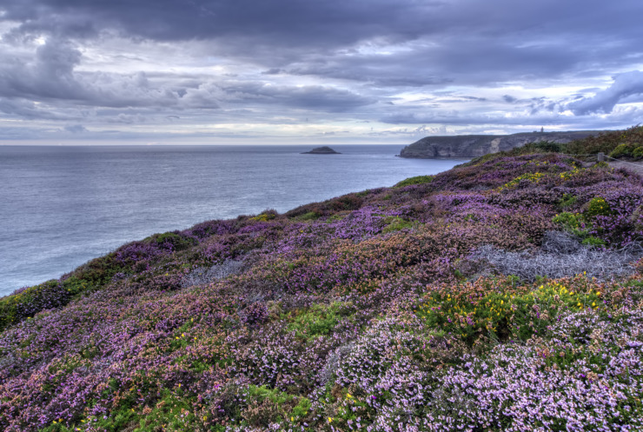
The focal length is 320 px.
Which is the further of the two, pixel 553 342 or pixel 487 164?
pixel 487 164

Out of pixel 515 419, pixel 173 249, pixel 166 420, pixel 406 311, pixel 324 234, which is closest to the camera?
pixel 515 419

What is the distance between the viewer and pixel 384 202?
22234mm

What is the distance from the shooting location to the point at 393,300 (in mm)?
7406

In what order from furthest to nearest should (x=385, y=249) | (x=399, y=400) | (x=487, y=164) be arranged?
(x=487, y=164), (x=385, y=249), (x=399, y=400)

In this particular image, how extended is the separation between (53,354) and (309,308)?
722cm

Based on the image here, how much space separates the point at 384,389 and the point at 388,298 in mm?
3353

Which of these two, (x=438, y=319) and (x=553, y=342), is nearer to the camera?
(x=553, y=342)

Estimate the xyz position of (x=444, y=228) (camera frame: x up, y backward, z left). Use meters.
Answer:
(-0.45, -11.65, -4.53)

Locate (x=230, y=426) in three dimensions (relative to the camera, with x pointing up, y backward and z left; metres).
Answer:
(-3.13, -4.70, 1.35)

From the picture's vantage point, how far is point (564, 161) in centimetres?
2344

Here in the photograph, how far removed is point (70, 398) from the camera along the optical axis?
6129 mm

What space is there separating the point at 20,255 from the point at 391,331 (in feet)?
115

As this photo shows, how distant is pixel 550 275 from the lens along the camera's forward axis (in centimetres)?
728

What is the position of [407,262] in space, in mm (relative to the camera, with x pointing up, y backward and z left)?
(-1441, -9719, -2628)

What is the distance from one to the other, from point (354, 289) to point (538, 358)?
5.03 meters

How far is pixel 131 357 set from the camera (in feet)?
23.9

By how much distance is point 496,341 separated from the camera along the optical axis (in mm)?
4973

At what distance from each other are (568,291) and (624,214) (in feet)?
22.4

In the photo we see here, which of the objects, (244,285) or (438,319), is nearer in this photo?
(438,319)

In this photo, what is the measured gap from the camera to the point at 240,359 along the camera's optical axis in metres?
6.42

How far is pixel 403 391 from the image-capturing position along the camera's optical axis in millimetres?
4484

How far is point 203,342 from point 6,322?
36.4 feet
